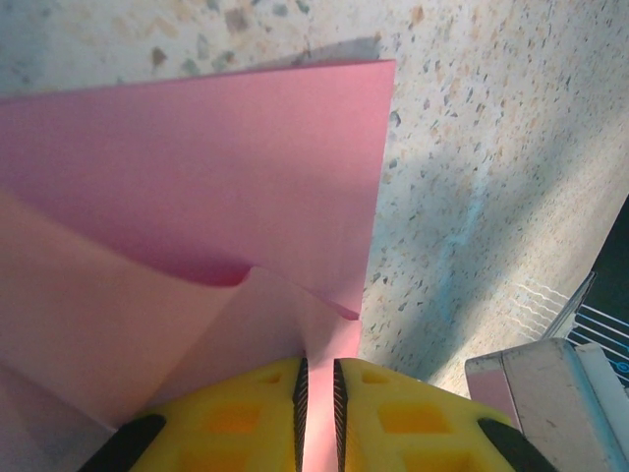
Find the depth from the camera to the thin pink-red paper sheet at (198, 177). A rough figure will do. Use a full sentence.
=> The camera sees the thin pink-red paper sheet at (198, 177) at a depth of 5 centimetres.
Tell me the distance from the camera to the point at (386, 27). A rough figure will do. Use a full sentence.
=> In this image, the depth of the point at (386, 27) is roughly 7 centimetres.
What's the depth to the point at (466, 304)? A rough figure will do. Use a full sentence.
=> The depth of the point at (466, 304) is 17 centimetres.
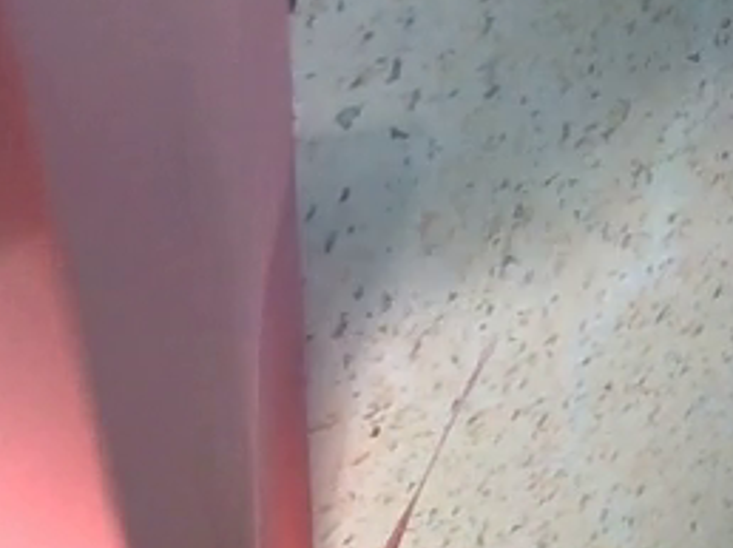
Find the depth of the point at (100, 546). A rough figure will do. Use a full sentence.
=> The camera sees the point at (100, 546) at a depth of 14 centimetres.
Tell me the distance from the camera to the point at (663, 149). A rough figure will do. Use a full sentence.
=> In this image, the depth of the point at (663, 149) is roughly 22 centimetres.
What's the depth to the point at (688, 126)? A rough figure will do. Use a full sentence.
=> The depth of the point at (688, 126) is 23 centimetres.
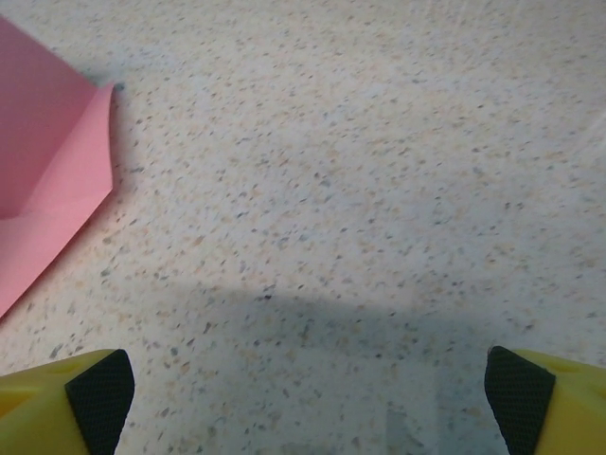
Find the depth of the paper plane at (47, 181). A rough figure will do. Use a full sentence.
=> The camera sees the paper plane at (47, 181) at a depth of 19 centimetres.
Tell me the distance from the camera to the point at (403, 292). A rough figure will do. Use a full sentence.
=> In this image, the depth of the point at (403, 292) is roughly 16 centimetres.
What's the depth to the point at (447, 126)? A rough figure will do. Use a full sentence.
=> The depth of the point at (447, 126) is 22 centimetres.
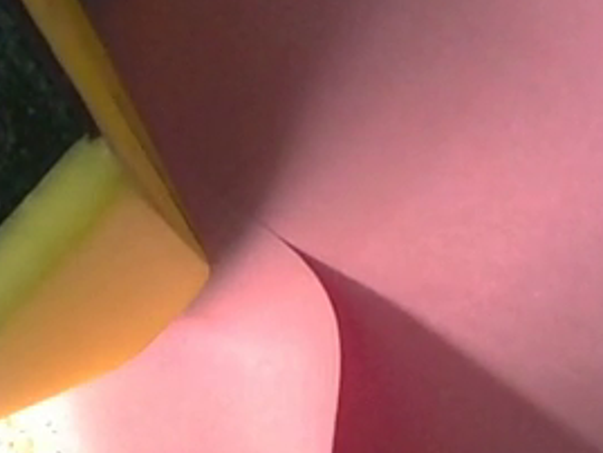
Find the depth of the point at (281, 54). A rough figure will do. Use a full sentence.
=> The camera sees the point at (281, 54) at a depth of 9 centimetres.
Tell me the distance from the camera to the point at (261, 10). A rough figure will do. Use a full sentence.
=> In this image, the depth of the point at (261, 10) is roughly 9 centimetres.
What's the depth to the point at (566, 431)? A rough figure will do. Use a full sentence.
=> The depth of the point at (566, 431) is 8 centimetres.
